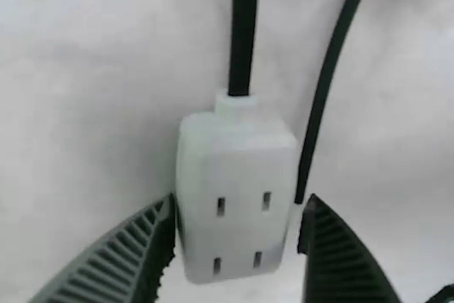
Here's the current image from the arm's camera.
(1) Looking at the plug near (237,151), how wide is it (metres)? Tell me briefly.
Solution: About 0.034 m, judging by the image.
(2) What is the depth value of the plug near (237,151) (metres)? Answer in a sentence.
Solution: The camera is 0.105 m from the plug near (237,151).
